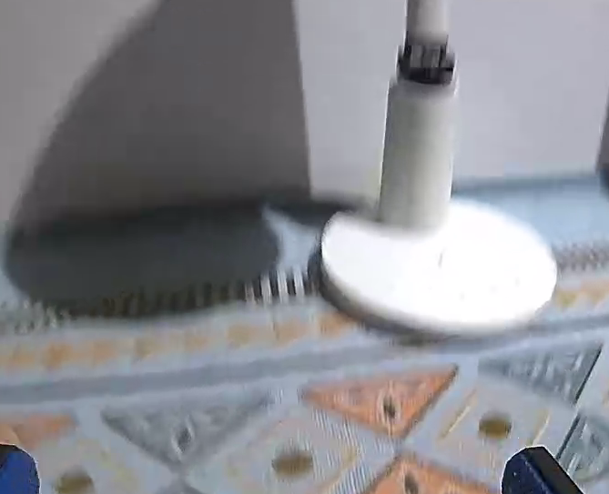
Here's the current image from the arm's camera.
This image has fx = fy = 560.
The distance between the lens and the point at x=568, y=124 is 444 millimetres.
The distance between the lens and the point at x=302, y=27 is 376 millimetres.
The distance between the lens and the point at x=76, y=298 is 345 millimetres.
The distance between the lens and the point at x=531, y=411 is 258 millimetres.
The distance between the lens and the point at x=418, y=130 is 342 millimetres.
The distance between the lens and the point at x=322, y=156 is 427 millimetres.
